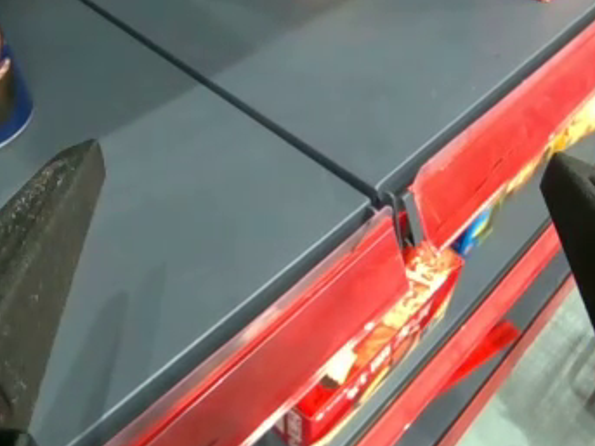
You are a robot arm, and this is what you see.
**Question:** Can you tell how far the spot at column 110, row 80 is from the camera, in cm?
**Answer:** 31.6 cm

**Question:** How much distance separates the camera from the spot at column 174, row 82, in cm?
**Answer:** 31.4 cm

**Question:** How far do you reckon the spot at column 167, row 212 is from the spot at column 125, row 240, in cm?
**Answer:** 2.2 cm

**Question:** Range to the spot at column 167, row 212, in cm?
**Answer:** 25.5 cm

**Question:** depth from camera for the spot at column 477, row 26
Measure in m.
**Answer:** 0.357 m

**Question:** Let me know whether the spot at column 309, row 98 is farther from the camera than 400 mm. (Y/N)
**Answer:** N

